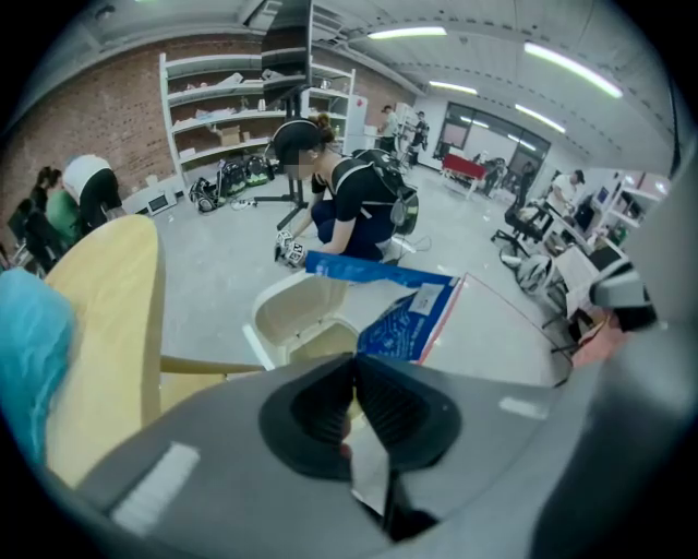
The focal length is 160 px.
### Compute the depth of pixel (226,158) in camera coordinates. Reply in plain English.
Roughly 192.0 centimeters.

### Out of the cream trash bin at (285,317) and the person at (364,203), which is closer in? Reply in plain English.
That's the cream trash bin.

### Identify the one closer to the camera: pixel (471,301) or pixel (468,149). Reply in plain English.
Pixel (471,301) is the nearer one.

### Tell which is farther away: pixel (377,217) or pixel (271,229). Reply in plain English.
That would be pixel (271,229).

### how far away is pixel (299,167) from the camera in this shot
Reply in plain English.
55.7 centimeters or so.

### Estimate the distance between the camera and pixel (236,177). Reply in plain English.
Somewhere near 168.4 centimeters.

### How far off is the person at (364,203) from the cream trash bin at (285,317)? Reply in plain English.
About 62.2 centimeters.

